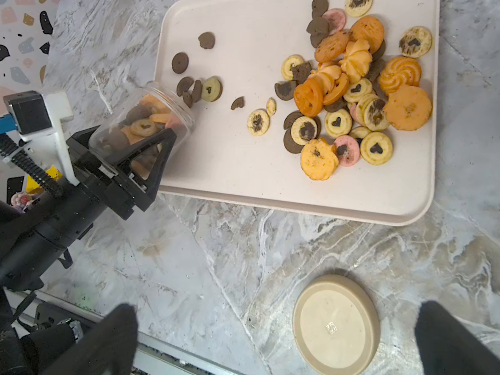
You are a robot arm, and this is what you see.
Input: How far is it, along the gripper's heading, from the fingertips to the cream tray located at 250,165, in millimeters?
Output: 263
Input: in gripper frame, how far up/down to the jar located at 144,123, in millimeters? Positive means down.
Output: 55
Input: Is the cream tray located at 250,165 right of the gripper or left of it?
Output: left
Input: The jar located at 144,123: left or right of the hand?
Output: left
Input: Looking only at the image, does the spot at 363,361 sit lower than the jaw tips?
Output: yes
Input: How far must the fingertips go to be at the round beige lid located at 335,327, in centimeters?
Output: 22.9
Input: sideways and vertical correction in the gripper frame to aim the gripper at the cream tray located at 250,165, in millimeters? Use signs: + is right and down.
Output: [-37, 103]
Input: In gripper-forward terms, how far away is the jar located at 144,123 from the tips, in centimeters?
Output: 27.1
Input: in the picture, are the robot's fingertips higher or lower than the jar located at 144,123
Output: lower
